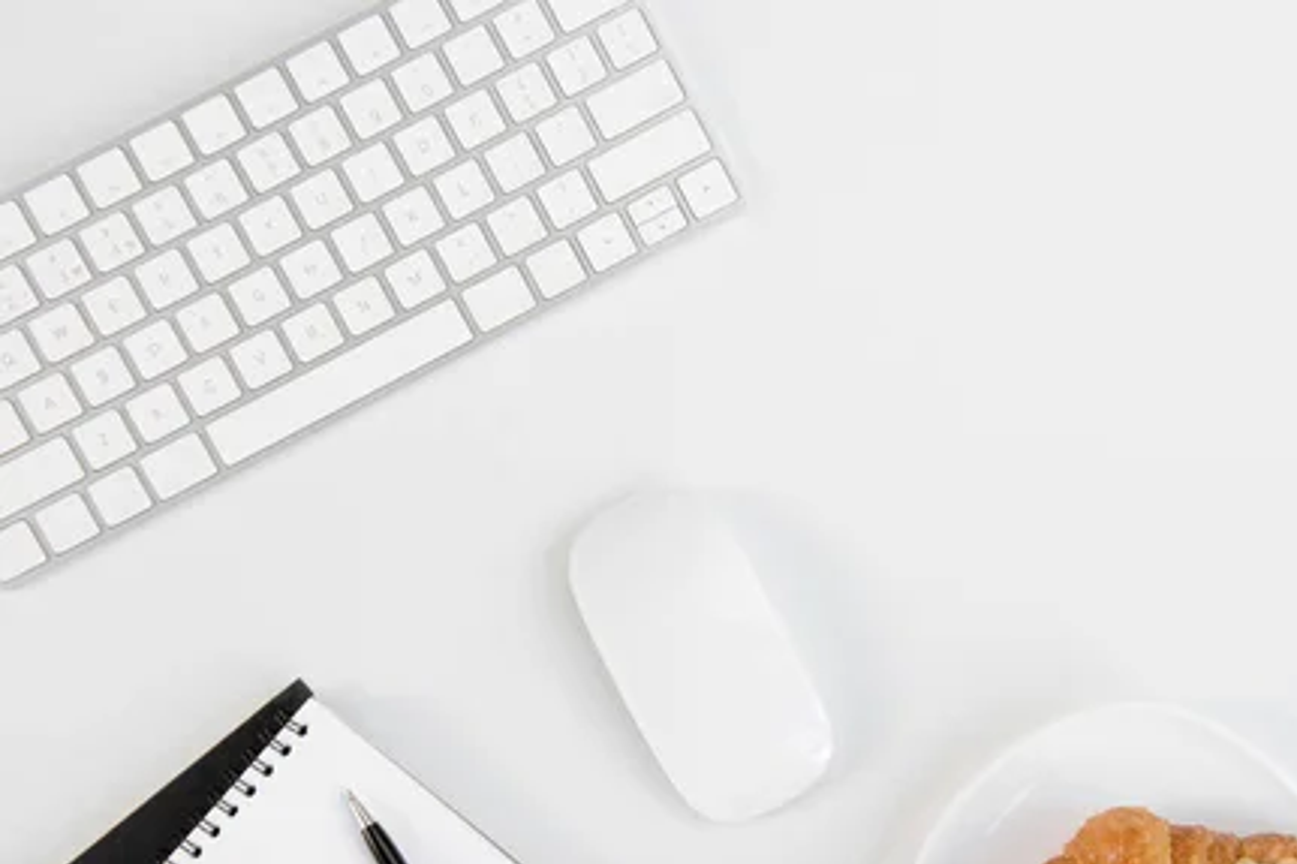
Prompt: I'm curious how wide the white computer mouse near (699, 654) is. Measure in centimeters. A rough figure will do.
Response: 6

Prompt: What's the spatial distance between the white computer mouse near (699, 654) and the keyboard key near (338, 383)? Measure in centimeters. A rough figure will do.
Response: 15

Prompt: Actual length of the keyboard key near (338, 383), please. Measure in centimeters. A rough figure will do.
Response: 9

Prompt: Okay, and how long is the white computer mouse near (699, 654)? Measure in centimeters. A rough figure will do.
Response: 11

